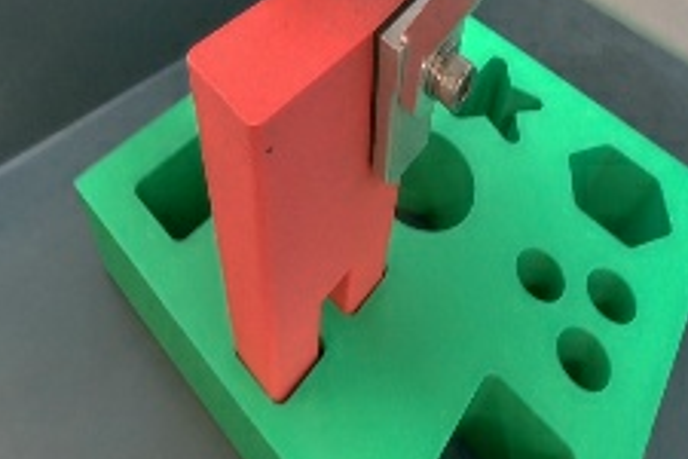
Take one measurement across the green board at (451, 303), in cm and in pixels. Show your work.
True size ≈ 23.8 cm
Opposite edges: (245, 454), (660, 151)
Apparent size = sqrt((660 - 245)^2 + (454 - 151)^2) = 514 px
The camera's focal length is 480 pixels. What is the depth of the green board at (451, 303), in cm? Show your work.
Distance = focal length * true size / apparent size = 480 * 23.8 / 514 = 22.2 cm
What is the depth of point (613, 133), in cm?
25.7
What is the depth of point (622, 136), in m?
0.257
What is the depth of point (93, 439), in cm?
20.4
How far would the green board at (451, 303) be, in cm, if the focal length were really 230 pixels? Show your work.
Distance = focal length * true size / apparent size = 230 * 23.8 / 514 = 10.6 cm
